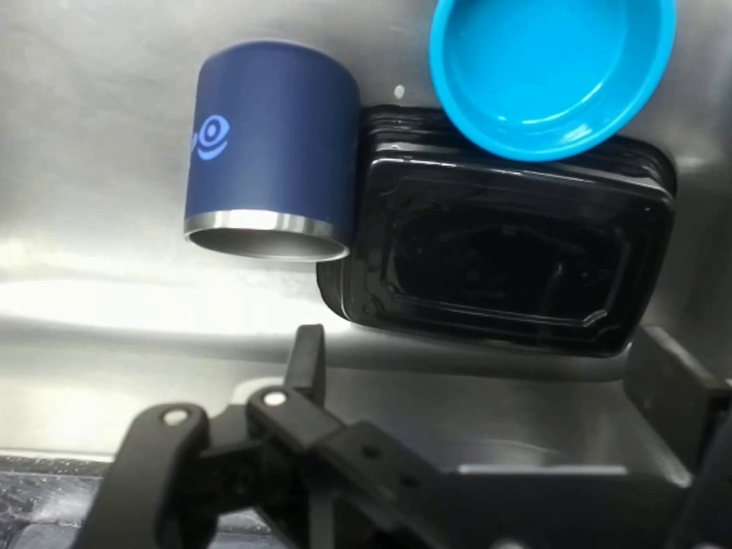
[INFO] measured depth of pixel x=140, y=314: 15.3 inches
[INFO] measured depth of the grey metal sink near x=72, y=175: 14.2 inches
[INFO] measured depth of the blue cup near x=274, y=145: 10.4 inches
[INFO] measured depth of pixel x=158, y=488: 3.5 inches
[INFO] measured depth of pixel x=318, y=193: 10.7 inches
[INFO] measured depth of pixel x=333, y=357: 15.4 inches
